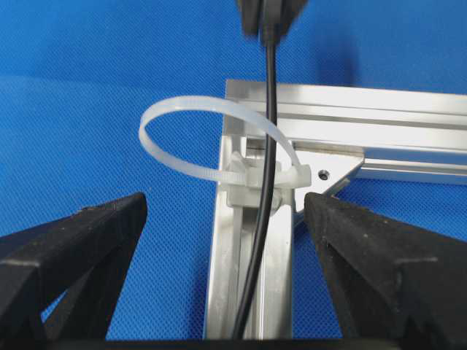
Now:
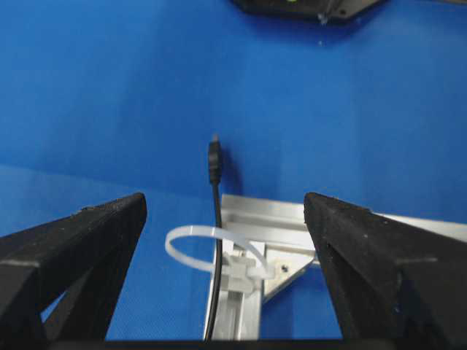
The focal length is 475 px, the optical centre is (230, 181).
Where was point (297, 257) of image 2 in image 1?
[340, 159]
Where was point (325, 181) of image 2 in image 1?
[369, 64]
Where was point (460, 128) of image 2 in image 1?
out of view
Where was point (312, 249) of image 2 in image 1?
[363, 145]
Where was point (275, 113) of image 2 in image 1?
out of view
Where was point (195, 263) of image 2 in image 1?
[189, 168]
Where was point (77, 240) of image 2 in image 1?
on the gripper
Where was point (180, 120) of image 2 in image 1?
out of view
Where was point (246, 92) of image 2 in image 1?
out of view
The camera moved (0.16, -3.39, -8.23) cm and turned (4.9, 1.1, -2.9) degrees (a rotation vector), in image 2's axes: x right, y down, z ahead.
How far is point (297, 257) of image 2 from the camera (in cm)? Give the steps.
Same point in image 1: (340, 159)
Lens distortion: small
Without the rotation = (340, 159) rotated by (-4.9, -1.1, 2.9) degrees = (330, 205)
Parallax in y = 205 - 257 = -52 px
Pixels from centre = 205 - 181 = 24 px
Depth = (focal length · move down - pixels from centre · move ahead) / parallax = (475 · (-3.39) - 24 · (-8.23)) / (-52) = (-1610.25 - (-197.52)) / (-52) = -1412.73 / (-52) = 27.2 cm
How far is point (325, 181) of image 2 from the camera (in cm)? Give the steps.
Same point in image 1: (369, 64)
Lens distortion: small
Without the rotation = (369, 64) rotated by (-4.9, -1.1, 2.9) degrees = (362, 114)
Parallax in y = 114 - 181 = -67 px
Pixels from centre = 114 - 181 = -67 px
Depth = (focal length · move down - pixels from centre · move ahead) / parallax = (475 · (-3.39) - (-67) · (-8.23)) / (-67) = (-1610.25 - 551.41) / (-67) = -2161.66 / (-67) = 32.3 cm
